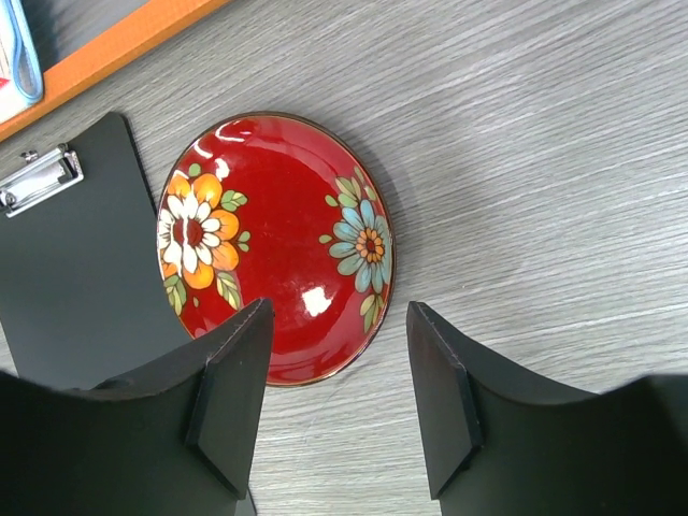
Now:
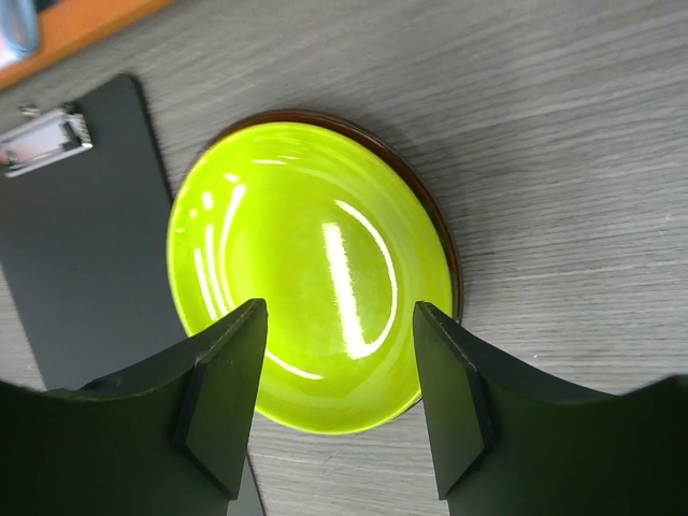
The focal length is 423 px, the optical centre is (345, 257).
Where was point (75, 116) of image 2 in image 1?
[70, 153]
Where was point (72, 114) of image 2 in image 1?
[67, 152]
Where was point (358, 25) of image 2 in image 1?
[295, 49]
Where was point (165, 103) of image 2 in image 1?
[147, 131]
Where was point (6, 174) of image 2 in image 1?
[8, 214]
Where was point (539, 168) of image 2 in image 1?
[438, 133]
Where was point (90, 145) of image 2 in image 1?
[82, 176]
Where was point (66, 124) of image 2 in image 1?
[62, 159]
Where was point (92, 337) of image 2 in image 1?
[83, 356]
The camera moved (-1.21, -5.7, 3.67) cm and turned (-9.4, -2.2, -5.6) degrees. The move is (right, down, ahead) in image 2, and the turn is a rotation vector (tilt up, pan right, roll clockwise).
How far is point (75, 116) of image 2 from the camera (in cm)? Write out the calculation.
In image 1: (70, 153)
Lens distortion: small
Without the rotation = (70, 153) rotated by (9.4, 2.2, 5.6) degrees = (92, 52)
Parallax in y = 52 - 116 = -64 px
Pixels from centre = 52 - 257 = -205 px
Depth = (focal length * move down - pixels from centre * move ahead) / parallax = (423 * (-5.7) - (-205) * 3.67) / (-64) = (-2411.1 - (-752.35)) / (-64) = -1658.75 / (-64) = 25.9 cm
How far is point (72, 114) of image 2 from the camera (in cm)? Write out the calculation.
In image 1: (67, 152)
Lens distortion: small
Without the rotation = (67, 152) rotated by (9.4, 2.2, 5.6) degrees = (89, 51)
Parallax in y = 51 - 114 = -63 px
Pixels from centre = 51 - 257 = -206 px
Depth = (focal length * move down - pixels from centre * move ahead) / parallax = (423 * (-5.7) - (-206) * 3.67) / (-63) = (-2411.1 - (-756.02)) / (-63) = -1655.08 / (-63) = 26.3 cm
